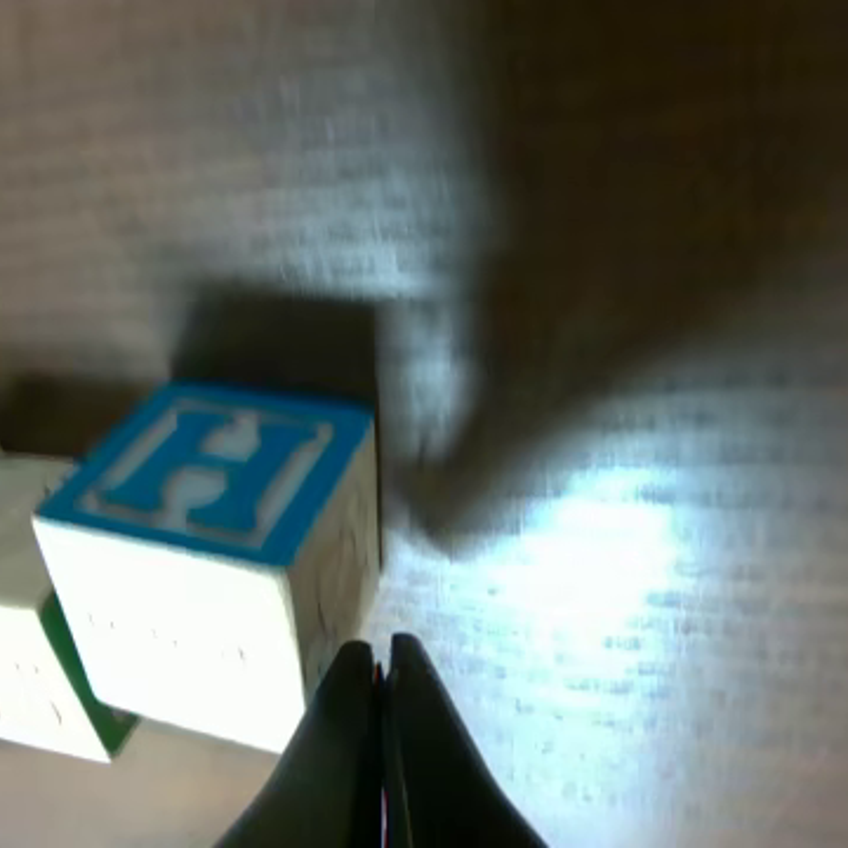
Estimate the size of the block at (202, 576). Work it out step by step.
Actual size: about 4.2 cm
Edge pixels: (184, 727), (226, 388)
Size in the image = sqrt((226 - 184)^2 + (727 - 388)^2) = 342 px
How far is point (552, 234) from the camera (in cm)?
7.8
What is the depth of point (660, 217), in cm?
7.4
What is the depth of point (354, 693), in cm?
7.7
